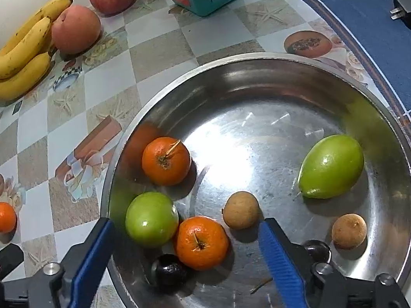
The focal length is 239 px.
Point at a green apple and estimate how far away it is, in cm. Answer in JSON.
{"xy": [151, 219], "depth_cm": 13.8}
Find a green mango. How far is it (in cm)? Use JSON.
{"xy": [331, 166], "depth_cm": 12.9}
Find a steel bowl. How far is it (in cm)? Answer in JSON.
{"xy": [264, 58], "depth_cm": 16.8}
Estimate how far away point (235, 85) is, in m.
0.186
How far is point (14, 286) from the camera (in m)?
0.061
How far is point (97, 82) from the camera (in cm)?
25.8
